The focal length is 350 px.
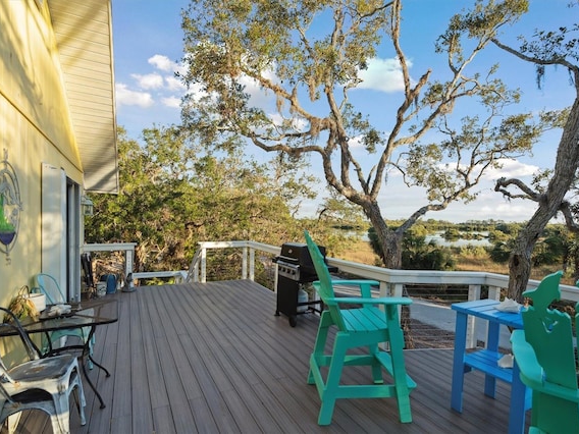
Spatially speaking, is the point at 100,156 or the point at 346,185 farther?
the point at 346,185

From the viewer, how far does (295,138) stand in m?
10.0

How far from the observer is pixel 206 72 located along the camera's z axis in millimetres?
8564

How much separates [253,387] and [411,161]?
9.37 meters

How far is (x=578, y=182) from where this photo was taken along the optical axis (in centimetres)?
828

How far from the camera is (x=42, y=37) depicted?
379 centimetres

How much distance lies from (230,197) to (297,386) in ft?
38.9

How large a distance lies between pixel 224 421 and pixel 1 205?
7.02 feet

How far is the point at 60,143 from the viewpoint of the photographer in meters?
4.64

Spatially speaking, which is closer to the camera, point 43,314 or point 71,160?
point 43,314

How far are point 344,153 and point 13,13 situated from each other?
767 cm

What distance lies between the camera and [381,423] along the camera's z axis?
226 centimetres

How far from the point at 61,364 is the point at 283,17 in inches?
332

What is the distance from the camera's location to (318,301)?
4.94m

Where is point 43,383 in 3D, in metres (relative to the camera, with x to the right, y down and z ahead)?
(-1.33, 0.90, 1.90)

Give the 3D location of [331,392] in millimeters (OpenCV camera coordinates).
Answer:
(269, 1117, 2235)

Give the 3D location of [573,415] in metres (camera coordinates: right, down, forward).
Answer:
(0.90, 0.63, 1.12)

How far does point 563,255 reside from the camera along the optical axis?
11.8 metres

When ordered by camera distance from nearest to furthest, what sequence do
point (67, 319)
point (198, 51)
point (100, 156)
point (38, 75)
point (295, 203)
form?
point (67, 319) → point (38, 75) → point (100, 156) → point (198, 51) → point (295, 203)

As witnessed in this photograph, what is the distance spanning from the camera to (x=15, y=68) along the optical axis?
110 inches

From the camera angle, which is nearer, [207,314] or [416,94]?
[207,314]

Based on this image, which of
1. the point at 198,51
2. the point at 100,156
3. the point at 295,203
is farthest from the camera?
the point at 295,203

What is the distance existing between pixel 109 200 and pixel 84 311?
9.16m
